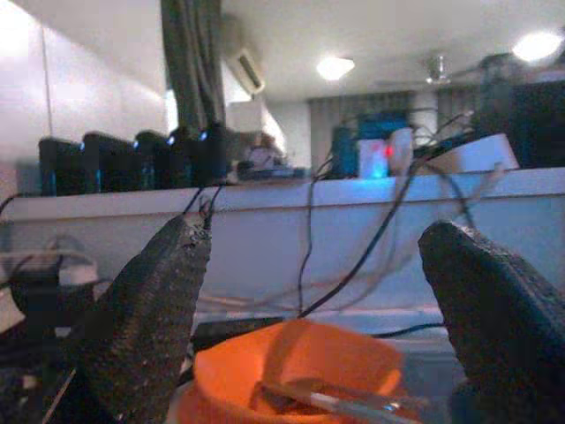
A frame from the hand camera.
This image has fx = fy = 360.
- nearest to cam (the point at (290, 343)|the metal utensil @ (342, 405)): metal utensil @ (342, 405)
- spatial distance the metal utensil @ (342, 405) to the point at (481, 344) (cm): 21.0
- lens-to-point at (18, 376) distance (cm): 32.1
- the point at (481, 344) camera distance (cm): 7.3
